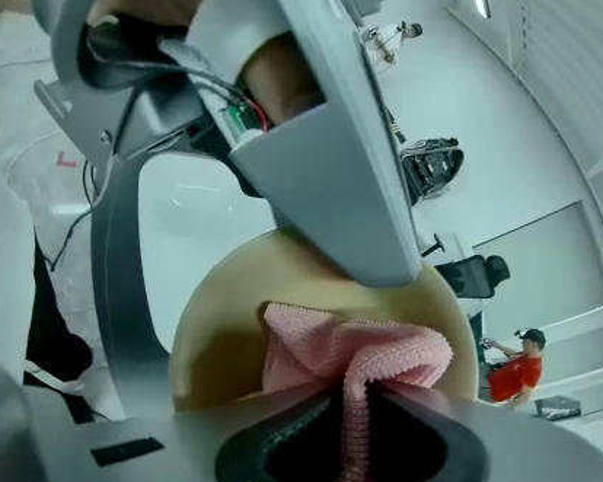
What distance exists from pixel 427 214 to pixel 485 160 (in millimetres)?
1187

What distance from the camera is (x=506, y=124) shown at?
6.771 ft

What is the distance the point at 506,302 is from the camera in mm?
2206

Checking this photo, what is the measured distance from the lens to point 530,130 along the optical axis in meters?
1.821

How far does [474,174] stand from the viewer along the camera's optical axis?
8.095 ft

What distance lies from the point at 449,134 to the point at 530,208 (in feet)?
5.319

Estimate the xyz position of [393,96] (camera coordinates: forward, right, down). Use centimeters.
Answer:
(325.5, 143.9, -254.4)

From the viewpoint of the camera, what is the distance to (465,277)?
1.664m

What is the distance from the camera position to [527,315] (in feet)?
6.396

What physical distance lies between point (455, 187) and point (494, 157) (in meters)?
0.718

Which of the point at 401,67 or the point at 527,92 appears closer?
the point at 527,92

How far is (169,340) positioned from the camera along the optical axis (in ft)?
1.024

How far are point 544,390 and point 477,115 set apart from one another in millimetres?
4393

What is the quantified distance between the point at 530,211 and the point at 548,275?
965 mm

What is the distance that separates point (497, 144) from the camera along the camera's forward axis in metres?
2.192

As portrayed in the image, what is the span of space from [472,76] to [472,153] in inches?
50.67

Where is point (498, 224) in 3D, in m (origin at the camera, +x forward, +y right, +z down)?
(2.259, 2.668, -0.307)

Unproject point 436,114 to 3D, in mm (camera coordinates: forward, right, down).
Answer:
(2786, 1953, -2059)

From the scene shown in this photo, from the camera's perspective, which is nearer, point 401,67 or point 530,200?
point 530,200

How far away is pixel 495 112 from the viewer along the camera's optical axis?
2143mm
